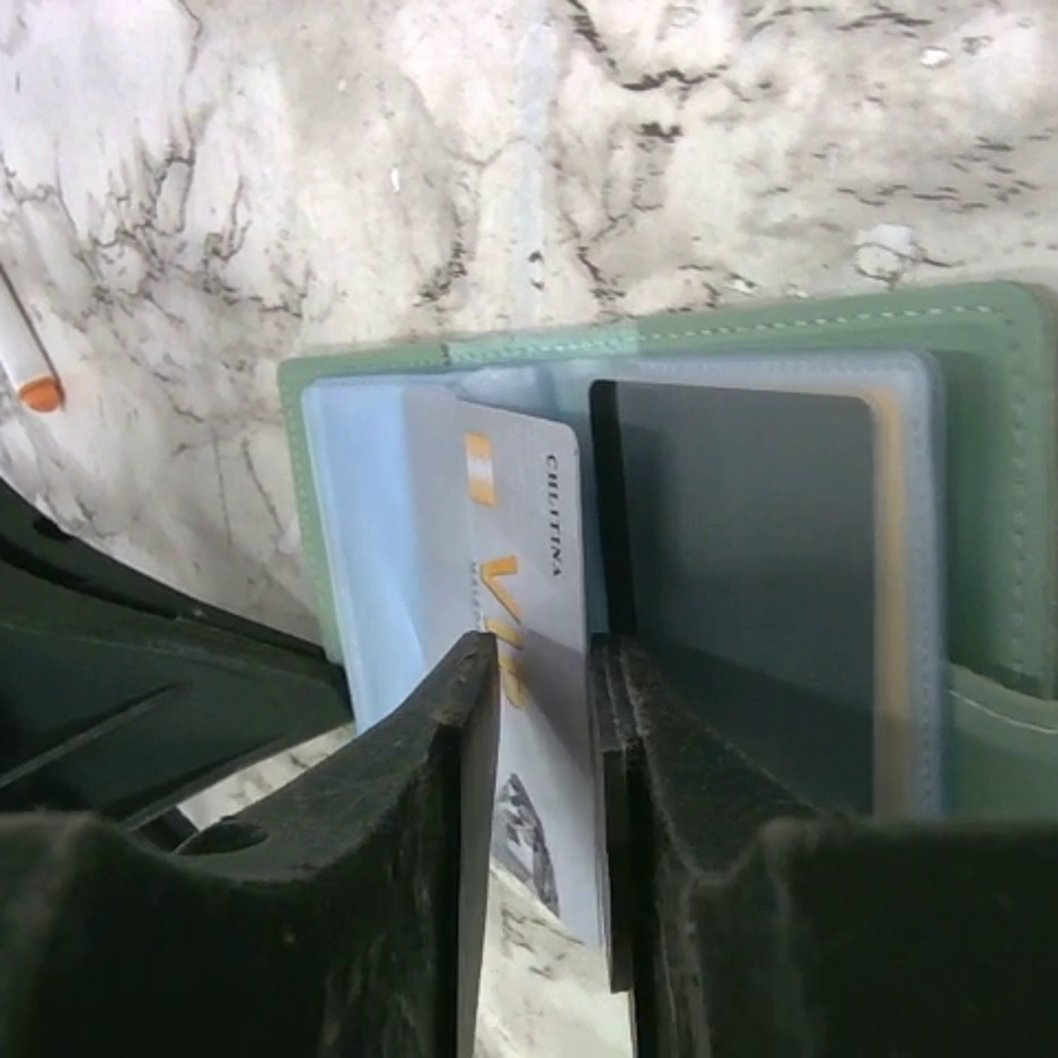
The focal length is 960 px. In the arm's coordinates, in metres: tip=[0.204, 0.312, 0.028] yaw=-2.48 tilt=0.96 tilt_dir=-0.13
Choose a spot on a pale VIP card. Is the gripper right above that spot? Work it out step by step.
Pale VIP card: pixel (519, 446)
Where the gripper would land: (549, 653)
Error right in the picture: about -0.005 m
Error up in the picture: about 0.032 m
Picture right, in the arm's axes = (cos(yaw), sin(yaw)) = (cos(-2.48), sin(-2.48)) = (-0.789, -0.614)
Picture up, in the arm's axes = (-sin(yaw), cos(yaw)) = (0.614, -0.789)
Move = error right * picture right + error up * picture up = -0.005 * (-0.789, -0.614) + 0.032 * (0.614, -0.789) = (0.024, -0.022) m
Target = tip + move = (0.204, 0.312) + (0.024, -0.022) = (0.228, 0.290) m
Distance to move = sqrt(0.024^2 + (-0.022)^2) = 0.033 m
Lined up (within 0.02 m)? 0.033 >= 0.02, so no
